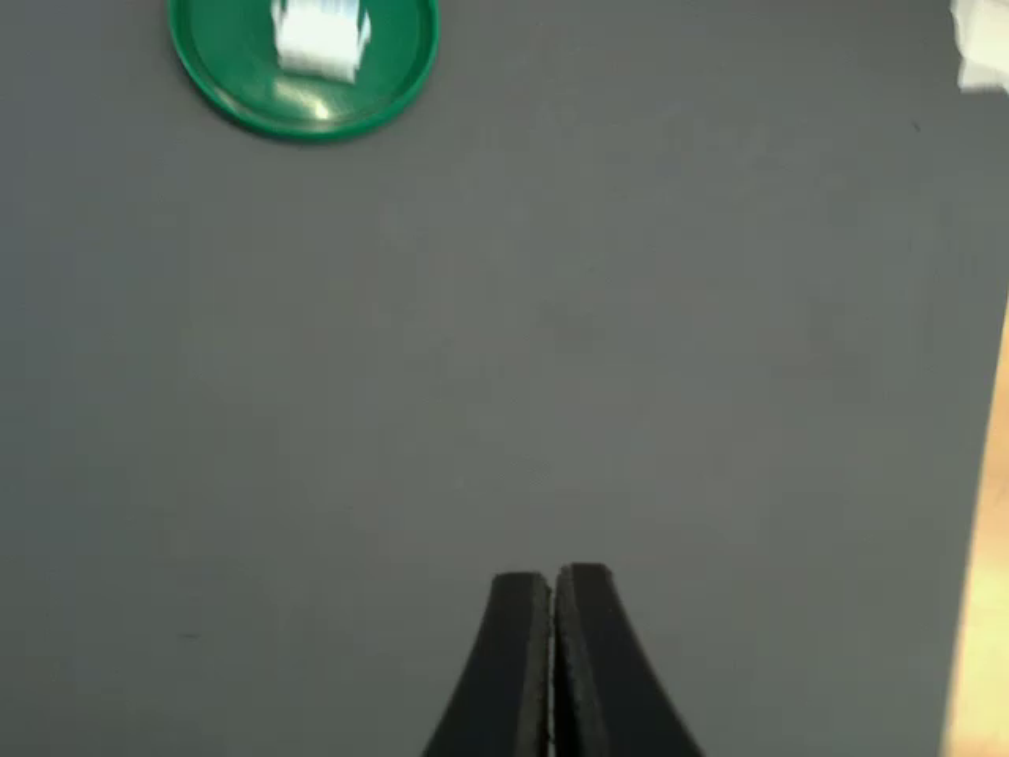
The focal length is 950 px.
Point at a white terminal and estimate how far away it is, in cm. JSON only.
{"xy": [322, 37], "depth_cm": 31.8}
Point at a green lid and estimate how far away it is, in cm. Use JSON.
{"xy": [238, 78], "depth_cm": 31.4}
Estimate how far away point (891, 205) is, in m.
0.350
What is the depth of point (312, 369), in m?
0.297
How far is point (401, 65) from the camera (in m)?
0.326
